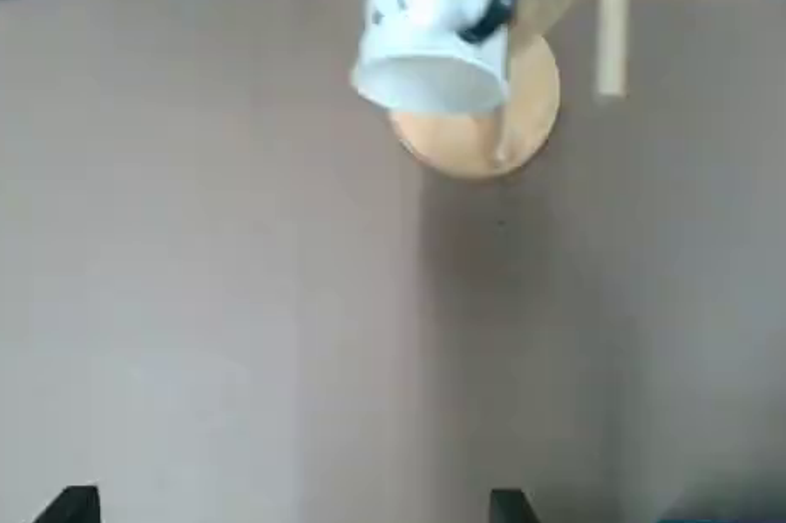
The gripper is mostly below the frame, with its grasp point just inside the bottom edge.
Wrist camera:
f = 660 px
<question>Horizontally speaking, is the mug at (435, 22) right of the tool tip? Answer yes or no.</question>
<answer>Yes.</answer>
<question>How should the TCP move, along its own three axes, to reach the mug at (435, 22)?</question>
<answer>6.1 cm right; 16.9 cm up; 23.5 cm forward.</answer>
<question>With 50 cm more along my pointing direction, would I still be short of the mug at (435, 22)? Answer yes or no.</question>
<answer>No.</answer>
